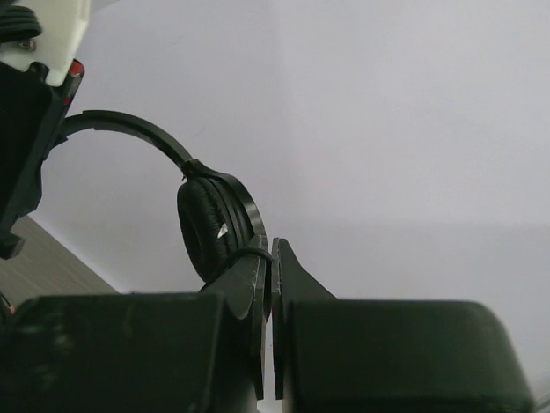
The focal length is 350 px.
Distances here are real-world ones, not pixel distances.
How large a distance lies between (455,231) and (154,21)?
636mm

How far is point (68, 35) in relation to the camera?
0.136 meters

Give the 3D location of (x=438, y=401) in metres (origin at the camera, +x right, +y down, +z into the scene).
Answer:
(0.014, 0.017, 0.029)

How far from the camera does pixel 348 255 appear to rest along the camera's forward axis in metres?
0.637

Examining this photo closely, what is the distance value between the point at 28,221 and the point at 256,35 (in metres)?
0.583

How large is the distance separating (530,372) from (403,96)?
562 mm

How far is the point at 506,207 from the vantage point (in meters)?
0.571

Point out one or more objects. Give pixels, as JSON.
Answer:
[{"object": "cable", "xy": [244, 253]}]

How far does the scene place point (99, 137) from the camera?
25.96 inches

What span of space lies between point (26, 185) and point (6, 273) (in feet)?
1.903

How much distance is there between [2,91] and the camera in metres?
0.134

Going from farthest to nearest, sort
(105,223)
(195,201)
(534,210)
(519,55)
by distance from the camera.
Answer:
(105,223) > (534,210) > (519,55) > (195,201)

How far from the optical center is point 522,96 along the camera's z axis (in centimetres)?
52.7

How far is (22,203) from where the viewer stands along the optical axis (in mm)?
152

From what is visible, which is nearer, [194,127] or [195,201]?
[195,201]

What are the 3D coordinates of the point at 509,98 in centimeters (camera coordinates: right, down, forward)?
(36.6, -16.9, 53.1)

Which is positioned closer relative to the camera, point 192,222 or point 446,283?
point 192,222

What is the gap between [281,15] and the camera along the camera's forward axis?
55.6 cm
